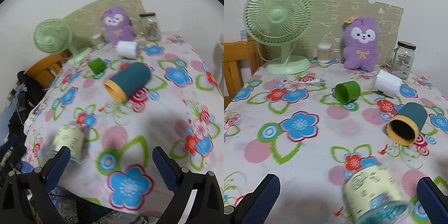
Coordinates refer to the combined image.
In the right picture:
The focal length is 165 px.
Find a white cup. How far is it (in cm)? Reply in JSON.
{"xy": [387, 83], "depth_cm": 43.7}
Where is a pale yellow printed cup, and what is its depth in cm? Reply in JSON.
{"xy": [374, 195], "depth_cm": 17.0}
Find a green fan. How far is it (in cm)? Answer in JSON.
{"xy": [280, 27], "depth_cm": 38.0}
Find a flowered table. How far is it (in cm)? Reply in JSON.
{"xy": [302, 152], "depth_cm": 28.5}
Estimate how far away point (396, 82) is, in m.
0.436
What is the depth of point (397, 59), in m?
0.561
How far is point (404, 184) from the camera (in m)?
0.257
